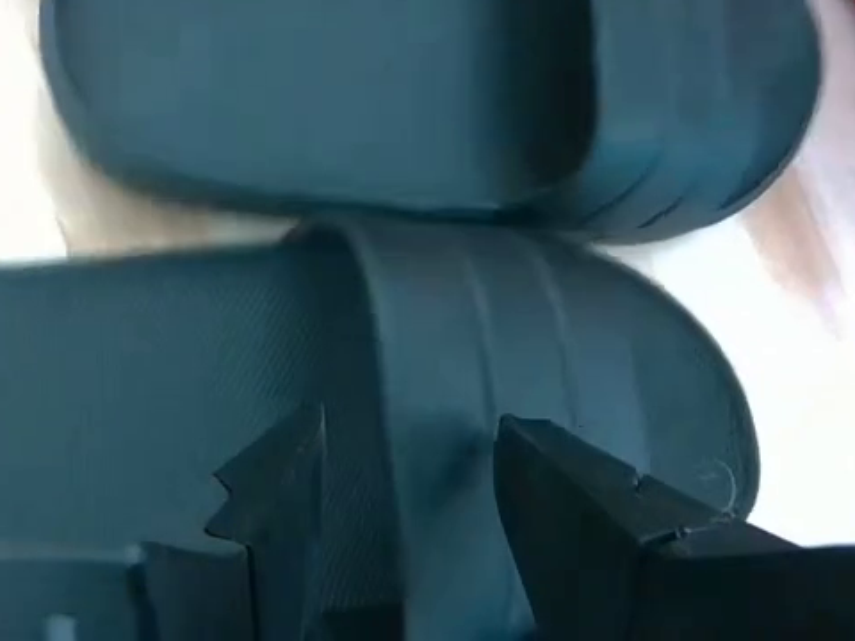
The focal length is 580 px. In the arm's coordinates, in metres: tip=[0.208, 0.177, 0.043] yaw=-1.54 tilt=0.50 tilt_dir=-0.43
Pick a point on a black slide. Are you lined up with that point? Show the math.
Black slide: pixel (317, 376)
Where the gripper would land: (408, 422)
Error right in the picture ≈ -0.013 m
Error up in the picture ≈ 0.008 m
Picture right, in the arm's axes = (cos(yaw), sin(yaw)) = (cos(-1.54), sin(-1.54)) = (0.031, -1.000)
Picture up, in the arm's axes = (-sin(yaw), cos(yaw)) = (1.000, 0.031)
Move = error right * picture right + error up * picture up = -0.013 * (0.031, -1.000) + 0.008 * (1.000, 0.031) = (0.008, 0.013) m
Goal = tip + move = (0.208, 0.177) + (0.008, 0.013) = (0.216, 0.190) m
Length of the move = sqrt(0.008^2 + 0.013^2) = 0.015 m
Lined up (within 0.02 m)? 0.015 < 0.02, so yes
